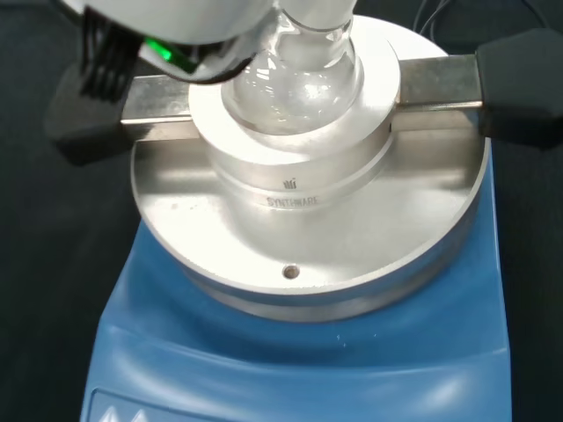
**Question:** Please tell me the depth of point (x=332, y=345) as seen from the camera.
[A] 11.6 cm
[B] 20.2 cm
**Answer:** [B]

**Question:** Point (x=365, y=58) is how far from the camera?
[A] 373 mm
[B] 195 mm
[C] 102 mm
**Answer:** [B]

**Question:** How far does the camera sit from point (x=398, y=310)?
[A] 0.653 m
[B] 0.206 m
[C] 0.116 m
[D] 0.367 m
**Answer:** [B]

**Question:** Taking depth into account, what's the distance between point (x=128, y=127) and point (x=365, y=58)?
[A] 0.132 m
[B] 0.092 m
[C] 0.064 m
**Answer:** [B]

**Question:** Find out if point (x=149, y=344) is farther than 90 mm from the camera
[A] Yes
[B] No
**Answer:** [A]

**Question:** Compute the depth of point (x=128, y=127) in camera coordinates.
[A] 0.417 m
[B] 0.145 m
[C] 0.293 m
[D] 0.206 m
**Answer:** [D]

